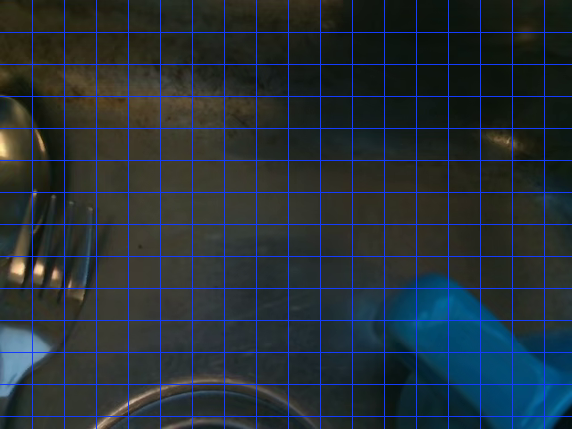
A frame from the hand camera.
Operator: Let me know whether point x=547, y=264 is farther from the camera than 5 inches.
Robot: yes
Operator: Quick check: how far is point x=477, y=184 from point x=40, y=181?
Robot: 7.0 inches
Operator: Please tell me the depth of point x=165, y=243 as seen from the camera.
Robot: 8.5 inches
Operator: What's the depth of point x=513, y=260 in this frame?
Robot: 9.1 inches
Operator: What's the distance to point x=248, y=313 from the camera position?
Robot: 8.5 inches
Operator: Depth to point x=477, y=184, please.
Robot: 9.3 inches
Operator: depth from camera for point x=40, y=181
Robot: 8.1 inches
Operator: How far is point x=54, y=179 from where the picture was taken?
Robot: 8.4 inches
